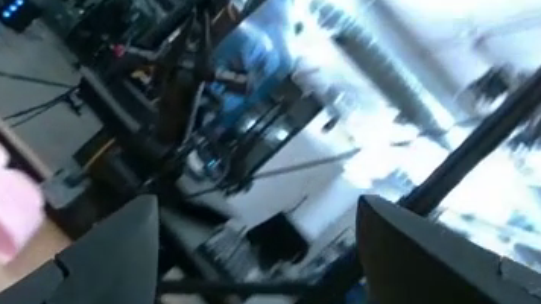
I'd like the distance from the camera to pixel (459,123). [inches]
Estimated at 171.5 in.
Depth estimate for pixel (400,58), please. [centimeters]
That's 416.9 cm.
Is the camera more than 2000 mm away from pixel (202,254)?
No
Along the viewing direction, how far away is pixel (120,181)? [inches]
It's roughly 30.3 in from the lens.
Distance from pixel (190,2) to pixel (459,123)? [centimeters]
354.0 cm
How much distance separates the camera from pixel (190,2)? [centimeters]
It's 131.4 cm away.
